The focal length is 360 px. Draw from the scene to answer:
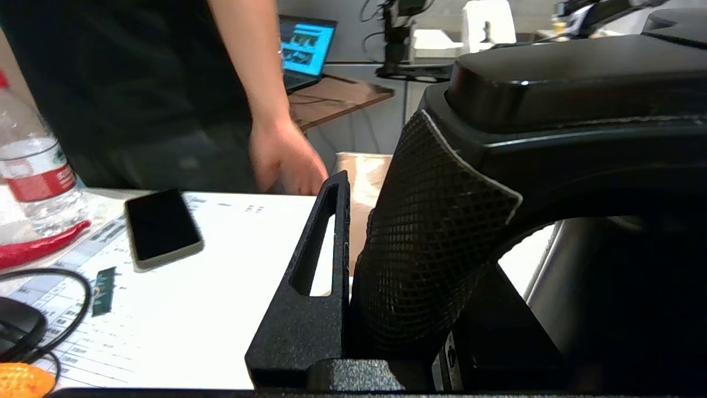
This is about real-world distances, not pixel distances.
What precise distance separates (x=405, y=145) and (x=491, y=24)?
1.37m

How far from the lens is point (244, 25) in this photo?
45.2 cm

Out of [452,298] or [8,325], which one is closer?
[452,298]

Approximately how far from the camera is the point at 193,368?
31.9cm

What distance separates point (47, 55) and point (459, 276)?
65.5 cm

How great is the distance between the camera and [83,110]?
20.85 inches

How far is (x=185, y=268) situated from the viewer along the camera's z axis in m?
0.42

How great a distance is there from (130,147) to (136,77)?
4.53 inches

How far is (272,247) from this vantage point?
46.1 centimetres

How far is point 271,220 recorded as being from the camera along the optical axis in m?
0.51

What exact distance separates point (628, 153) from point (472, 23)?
1.37 metres

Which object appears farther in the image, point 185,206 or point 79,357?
point 185,206

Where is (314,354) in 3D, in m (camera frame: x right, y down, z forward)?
(-0.008, 0.029, 0.070)

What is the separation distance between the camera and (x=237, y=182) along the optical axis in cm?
63.1

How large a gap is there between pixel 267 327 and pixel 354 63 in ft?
4.59

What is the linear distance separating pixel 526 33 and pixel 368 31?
693mm

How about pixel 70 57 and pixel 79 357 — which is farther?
pixel 70 57

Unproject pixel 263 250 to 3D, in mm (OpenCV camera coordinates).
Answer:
(-118, 57, 456)

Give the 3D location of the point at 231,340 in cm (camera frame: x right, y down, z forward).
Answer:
(-11.9, 13.0, 34.4)

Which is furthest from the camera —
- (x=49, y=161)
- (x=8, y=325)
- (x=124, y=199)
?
(x=124, y=199)

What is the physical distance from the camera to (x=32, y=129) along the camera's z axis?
0.42 metres

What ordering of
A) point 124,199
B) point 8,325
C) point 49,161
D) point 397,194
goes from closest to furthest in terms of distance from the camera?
point 397,194
point 8,325
point 49,161
point 124,199

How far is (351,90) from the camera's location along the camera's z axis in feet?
3.84
